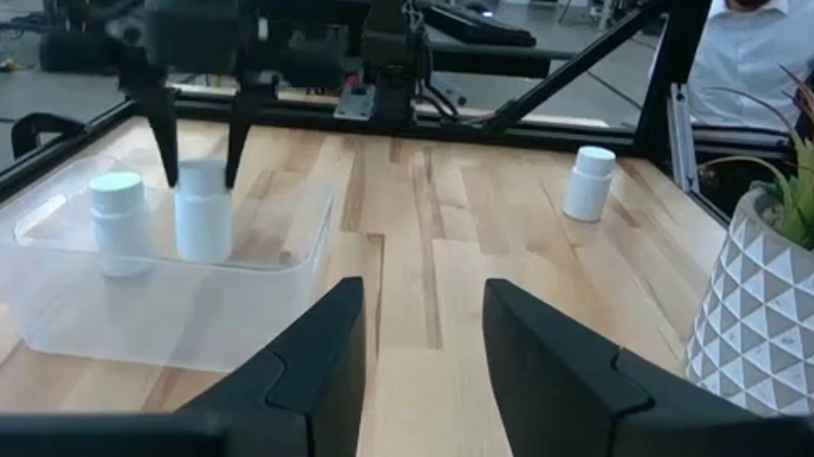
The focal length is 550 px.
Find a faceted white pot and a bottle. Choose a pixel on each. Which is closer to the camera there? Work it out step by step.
Faceted white pot: at (799, 343), depth ≈ 27.9 cm
Bottle: at (591, 177), depth ≈ 53.3 cm
Depths: 27.9 < 53.3
Closer: faceted white pot
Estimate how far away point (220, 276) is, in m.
0.30
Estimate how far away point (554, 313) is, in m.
0.09
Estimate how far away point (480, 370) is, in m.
0.36
